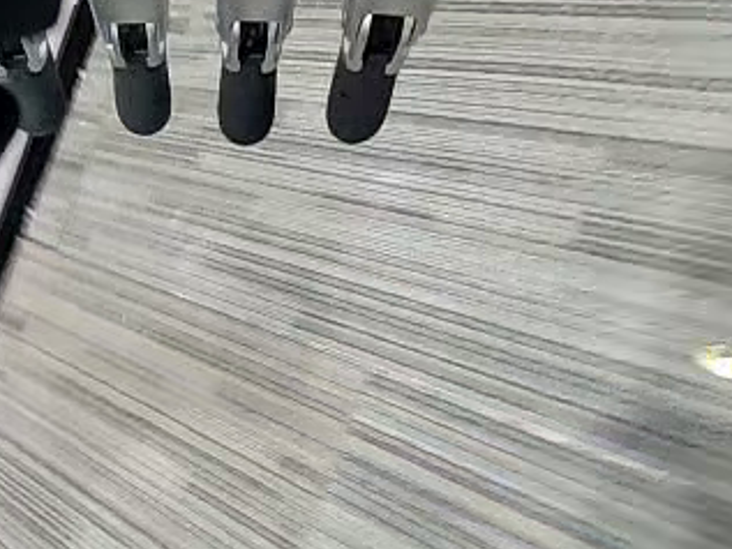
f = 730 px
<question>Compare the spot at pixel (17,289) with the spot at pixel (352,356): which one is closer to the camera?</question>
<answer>The spot at pixel (352,356)</answer>
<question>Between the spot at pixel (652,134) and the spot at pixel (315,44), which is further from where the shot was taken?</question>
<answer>The spot at pixel (315,44)</answer>
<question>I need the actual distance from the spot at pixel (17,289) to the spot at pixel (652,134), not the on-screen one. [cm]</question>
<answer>About 69.3 cm</answer>
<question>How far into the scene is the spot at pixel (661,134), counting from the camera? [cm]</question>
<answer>About 64.4 cm</answer>
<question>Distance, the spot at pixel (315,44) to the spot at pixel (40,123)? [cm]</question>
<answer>About 65.2 cm</answer>
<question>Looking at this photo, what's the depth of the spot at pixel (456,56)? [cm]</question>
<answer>About 72.0 cm</answer>
